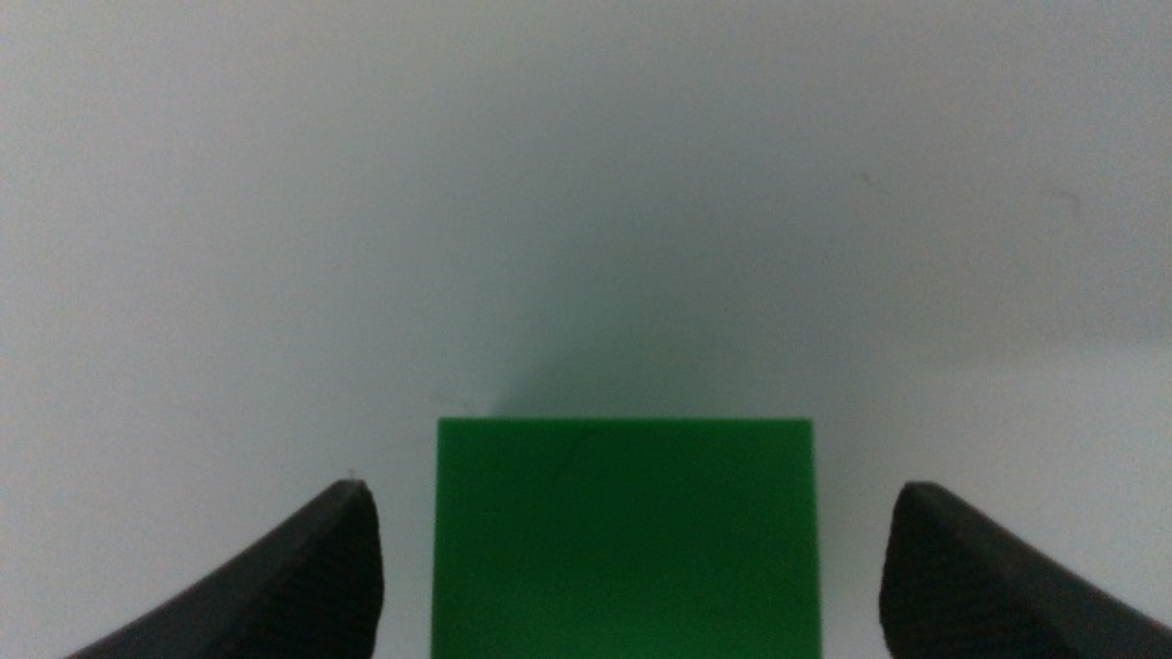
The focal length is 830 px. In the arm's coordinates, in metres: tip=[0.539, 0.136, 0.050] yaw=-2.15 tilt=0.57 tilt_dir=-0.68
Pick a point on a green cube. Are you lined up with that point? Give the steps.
Green cube: pixel (625, 537)
Spot straight below the gripper: (624, 557)
Offset right in the image ≈ 0.000 m
Offset up in the image ≈ 0.002 m
Image right, in the arm's axes = (cos(yaw), sin(yaw)) = (cos(-2.15), sin(-2.15)) = (-0.547, -0.837)
Image up, in the arm's axes = (-sin(yaw), cos(yaw)) = (0.837, -0.547)
Move = offset right × image right + offset up × image up = 0.000 × (-0.547, -0.837) + 0.002 × (0.837, -0.547) = (0.002, -0.001) m
Target = tip + move = (0.539, 0.136) + (0.002, -0.001) = (0.541, 0.135) m
Distance to move = √(0.002² + (-0.001)²) = 0.002 m
Lined up (within 0.02 m)? 0.002 < 0.02, so yes
